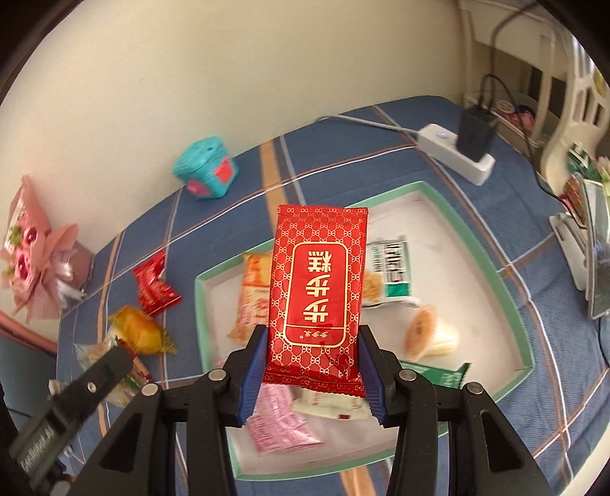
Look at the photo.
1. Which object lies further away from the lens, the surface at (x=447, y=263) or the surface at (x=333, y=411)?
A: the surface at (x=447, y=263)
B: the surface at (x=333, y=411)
A
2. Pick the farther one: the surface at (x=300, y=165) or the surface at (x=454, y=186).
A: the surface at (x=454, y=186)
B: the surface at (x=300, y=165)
B
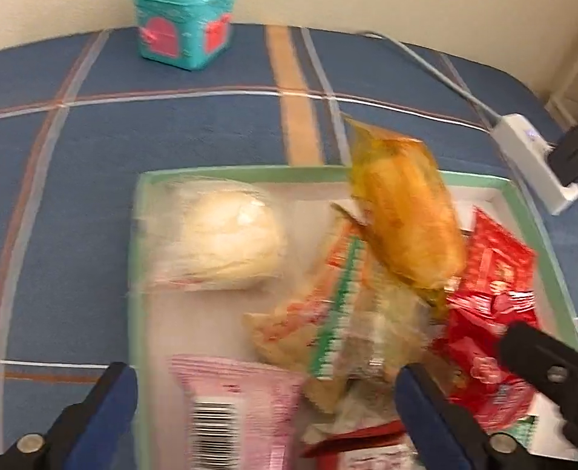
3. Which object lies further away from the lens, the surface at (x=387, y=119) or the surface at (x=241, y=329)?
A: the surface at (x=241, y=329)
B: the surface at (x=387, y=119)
B
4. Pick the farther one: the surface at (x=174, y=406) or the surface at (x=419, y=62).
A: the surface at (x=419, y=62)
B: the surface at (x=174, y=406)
A
